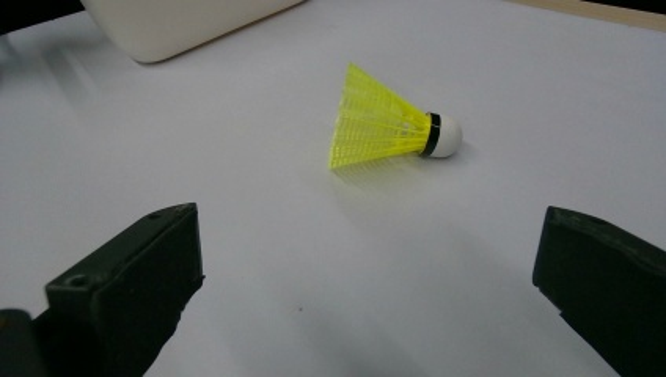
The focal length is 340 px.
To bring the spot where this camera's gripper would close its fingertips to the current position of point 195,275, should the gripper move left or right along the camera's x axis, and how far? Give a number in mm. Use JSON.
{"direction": "left", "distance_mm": 44}

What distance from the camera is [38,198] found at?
0.238 metres

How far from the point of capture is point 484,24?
334mm

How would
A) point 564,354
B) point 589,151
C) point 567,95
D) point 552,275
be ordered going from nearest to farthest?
point 552,275
point 564,354
point 589,151
point 567,95

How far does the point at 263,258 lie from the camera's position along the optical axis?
0.181 meters

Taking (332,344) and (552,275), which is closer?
(552,275)

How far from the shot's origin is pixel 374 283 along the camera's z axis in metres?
0.163

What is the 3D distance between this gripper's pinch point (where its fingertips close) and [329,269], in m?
0.068

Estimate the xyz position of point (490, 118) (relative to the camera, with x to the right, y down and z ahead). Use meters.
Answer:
(0.109, -0.048, 0.231)

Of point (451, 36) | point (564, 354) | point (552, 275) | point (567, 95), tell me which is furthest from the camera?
point (451, 36)

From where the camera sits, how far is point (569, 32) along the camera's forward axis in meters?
0.306

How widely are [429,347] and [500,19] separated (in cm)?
33.2

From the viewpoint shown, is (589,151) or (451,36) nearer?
(589,151)

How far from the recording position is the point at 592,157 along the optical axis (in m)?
0.196

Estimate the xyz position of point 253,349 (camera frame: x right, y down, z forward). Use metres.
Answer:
(-0.034, 0.071, 0.150)

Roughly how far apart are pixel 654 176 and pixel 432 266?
0.133 meters

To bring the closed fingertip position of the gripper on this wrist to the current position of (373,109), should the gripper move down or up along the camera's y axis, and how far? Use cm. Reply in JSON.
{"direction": "up", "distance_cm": 5.6}

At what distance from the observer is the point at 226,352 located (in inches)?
5.95

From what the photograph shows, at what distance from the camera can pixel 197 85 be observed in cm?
31.7

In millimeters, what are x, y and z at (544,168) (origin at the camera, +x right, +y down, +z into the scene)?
(123, -12, 195)

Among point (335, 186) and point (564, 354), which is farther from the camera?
point (335, 186)

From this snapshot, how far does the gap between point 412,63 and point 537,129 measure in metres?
0.123

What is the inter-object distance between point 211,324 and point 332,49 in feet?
0.889

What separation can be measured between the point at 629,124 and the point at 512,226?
0.117 m

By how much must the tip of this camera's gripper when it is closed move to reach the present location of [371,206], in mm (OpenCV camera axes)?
(14, 1, 81)

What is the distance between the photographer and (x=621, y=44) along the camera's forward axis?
280mm

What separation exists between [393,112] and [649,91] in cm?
18.3
